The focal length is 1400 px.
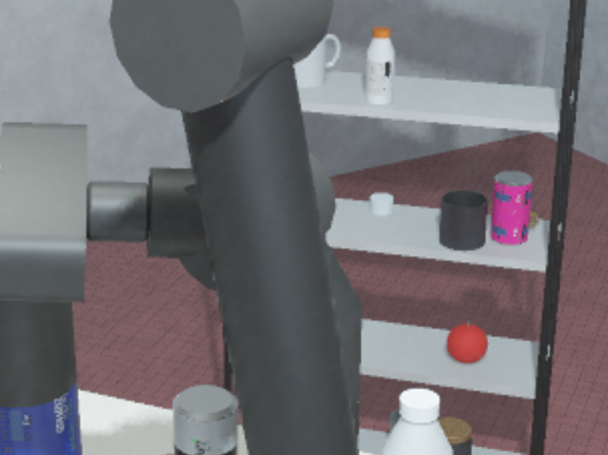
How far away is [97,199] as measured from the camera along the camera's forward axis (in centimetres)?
90.5

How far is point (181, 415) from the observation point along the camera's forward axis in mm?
1117

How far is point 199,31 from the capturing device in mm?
668

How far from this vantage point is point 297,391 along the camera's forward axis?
74.3cm
